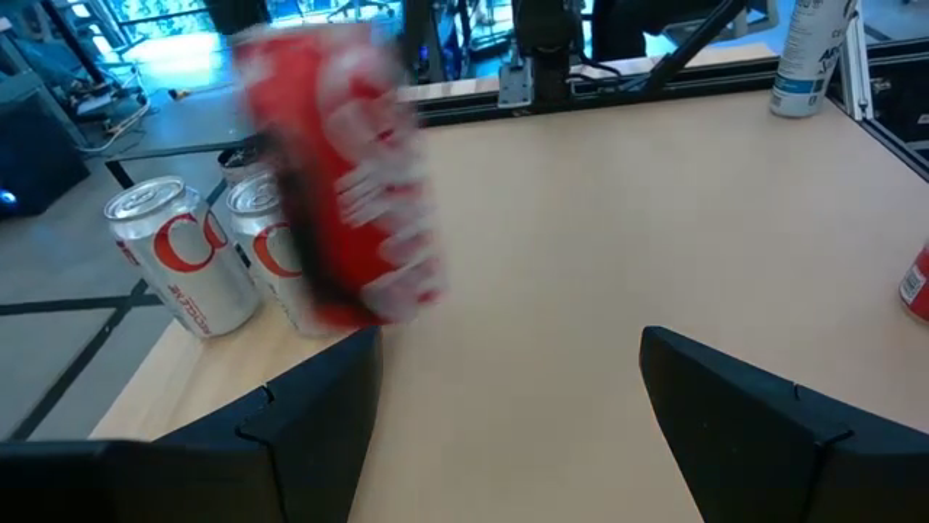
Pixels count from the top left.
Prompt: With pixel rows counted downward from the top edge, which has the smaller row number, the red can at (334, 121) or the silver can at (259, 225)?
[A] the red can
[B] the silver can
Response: A

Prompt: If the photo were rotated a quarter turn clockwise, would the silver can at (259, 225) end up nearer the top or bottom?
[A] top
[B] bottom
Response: A

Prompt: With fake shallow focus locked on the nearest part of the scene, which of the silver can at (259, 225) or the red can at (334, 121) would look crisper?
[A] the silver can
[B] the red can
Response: B

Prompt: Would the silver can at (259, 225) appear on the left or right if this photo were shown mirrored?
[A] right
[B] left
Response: A

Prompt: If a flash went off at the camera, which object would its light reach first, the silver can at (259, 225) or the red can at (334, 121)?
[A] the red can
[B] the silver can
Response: A

